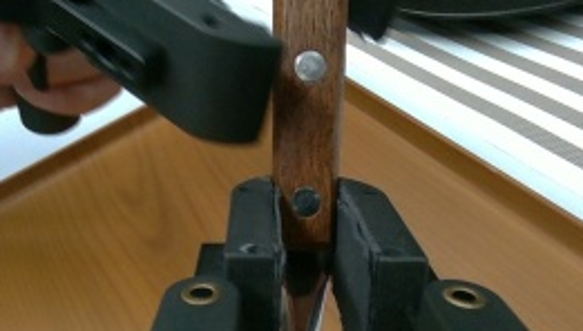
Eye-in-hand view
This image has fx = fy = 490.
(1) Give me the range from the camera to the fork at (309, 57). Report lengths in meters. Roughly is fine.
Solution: 0.08 meters
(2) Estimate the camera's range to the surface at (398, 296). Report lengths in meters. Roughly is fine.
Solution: 0.07 meters
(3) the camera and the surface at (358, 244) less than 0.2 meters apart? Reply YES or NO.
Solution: YES
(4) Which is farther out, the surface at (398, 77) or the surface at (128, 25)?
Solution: the surface at (398, 77)
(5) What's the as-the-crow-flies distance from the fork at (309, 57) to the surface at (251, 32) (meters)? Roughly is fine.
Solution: 0.01 meters
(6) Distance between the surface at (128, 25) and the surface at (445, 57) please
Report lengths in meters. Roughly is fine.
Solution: 0.27 meters
